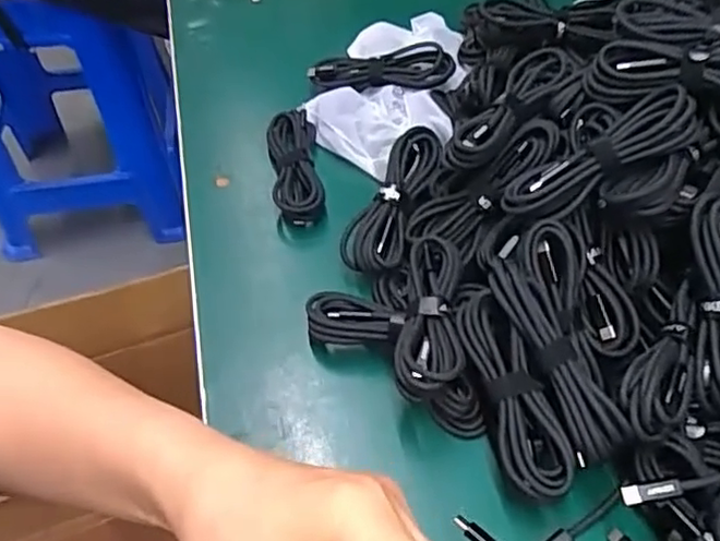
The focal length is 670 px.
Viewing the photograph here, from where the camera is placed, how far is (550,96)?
431 millimetres

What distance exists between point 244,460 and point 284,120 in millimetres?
334

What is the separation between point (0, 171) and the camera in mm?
1236

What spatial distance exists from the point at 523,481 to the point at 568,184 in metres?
0.162

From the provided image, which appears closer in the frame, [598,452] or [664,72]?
[598,452]

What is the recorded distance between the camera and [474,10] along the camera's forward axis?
62.2 centimetres

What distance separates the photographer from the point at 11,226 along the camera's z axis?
1346 mm

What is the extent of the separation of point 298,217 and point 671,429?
0.869ft

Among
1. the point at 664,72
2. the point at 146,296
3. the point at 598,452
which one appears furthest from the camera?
the point at 146,296

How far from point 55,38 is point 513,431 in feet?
3.541

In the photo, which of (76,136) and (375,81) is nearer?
(375,81)

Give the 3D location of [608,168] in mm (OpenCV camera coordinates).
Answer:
(138, -57, 375)

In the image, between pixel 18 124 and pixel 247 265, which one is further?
pixel 18 124

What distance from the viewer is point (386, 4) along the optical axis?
2.560 feet

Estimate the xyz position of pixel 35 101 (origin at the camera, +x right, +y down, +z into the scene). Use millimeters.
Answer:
(-753, -391, 1563)

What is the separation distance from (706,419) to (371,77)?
1.133ft

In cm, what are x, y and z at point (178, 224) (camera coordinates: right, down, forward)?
(-38.3, -9.8, 142.0)

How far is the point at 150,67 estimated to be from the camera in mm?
1216

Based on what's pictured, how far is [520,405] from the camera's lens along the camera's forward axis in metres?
0.347

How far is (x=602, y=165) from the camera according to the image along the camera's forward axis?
375mm

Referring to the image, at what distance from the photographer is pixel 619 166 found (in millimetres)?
375

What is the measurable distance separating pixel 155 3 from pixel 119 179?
39.1 cm

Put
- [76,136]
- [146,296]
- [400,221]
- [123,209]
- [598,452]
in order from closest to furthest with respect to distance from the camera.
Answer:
[598,452], [400,221], [146,296], [123,209], [76,136]
